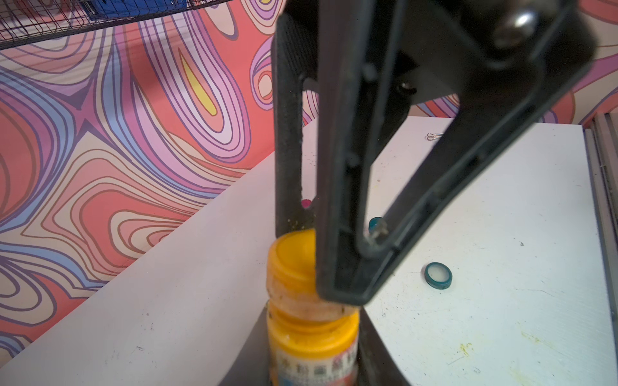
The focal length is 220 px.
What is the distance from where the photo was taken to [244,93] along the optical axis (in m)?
0.629

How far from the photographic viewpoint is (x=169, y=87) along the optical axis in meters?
0.487

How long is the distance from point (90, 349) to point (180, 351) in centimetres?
17.6

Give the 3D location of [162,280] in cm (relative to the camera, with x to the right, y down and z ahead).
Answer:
(-29.1, 16.8, 42.6)

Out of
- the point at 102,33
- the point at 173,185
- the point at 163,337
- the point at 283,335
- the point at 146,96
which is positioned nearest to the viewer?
the point at 283,335

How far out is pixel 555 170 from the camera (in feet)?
1.291

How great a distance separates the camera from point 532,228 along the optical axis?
0.326 m

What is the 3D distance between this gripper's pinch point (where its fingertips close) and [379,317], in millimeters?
239

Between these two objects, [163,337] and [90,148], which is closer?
[163,337]

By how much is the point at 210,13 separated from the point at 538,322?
0.787 metres

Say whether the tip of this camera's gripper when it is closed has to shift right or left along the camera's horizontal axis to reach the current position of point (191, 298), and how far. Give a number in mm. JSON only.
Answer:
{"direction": "left", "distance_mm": 208}

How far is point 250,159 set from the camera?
0.687 metres

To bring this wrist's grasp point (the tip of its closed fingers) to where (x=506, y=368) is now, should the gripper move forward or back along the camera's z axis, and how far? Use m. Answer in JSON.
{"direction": "forward", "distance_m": 0.131}

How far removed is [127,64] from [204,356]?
513 millimetres

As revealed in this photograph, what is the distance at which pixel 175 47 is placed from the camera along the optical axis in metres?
0.481

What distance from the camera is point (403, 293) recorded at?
30.2 cm

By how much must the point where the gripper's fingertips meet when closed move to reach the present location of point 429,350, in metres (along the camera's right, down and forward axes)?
(0.138, 0.124, 0.155)

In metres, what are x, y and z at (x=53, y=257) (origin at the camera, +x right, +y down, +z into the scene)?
(-0.476, 0.119, 0.400)

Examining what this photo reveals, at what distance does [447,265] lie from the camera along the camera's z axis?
1.037ft

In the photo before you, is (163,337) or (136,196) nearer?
(163,337)

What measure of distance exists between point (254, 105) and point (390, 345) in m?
0.637

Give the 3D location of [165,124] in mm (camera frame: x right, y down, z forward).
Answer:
(-331, -140, 495)

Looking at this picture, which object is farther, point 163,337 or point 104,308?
point 104,308

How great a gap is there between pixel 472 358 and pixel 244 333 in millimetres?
284

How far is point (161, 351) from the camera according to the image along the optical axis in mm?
323

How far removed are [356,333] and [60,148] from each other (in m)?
0.563

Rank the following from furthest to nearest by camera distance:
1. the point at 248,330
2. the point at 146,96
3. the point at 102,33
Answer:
the point at 146,96, the point at 102,33, the point at 248,330
